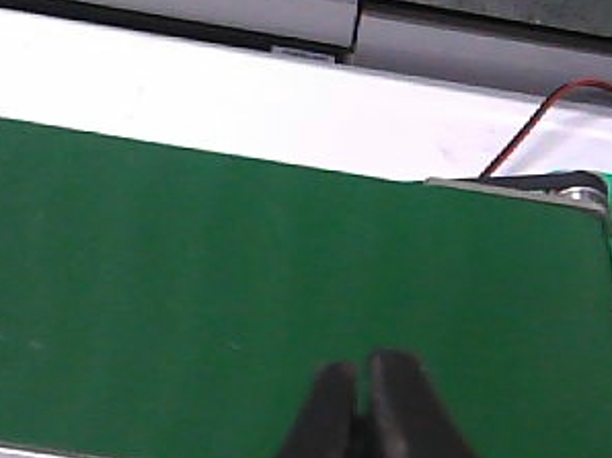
Question: Looking at this photo, would you say the spot at pixel (83, 74) is nearer to the camera than the spot at pixel (309, 356)? (yes/no)
Answer: No.

Question: Which is farther out, the spot at pixel (366, 346) or the spot at pixel (261, 120)?
Answer: spot at pixel (261, 120)

Question: Find which of the spot at pixel (107, 424) and the spot at pixel (528, 66) lies farther from the camera.
Answer: spot at pixel (528, 66)

Question: what is distance of the spot at pixel (514, 456) to the camera
(in mm) No need to be exact. Digits only.
Answer: 318

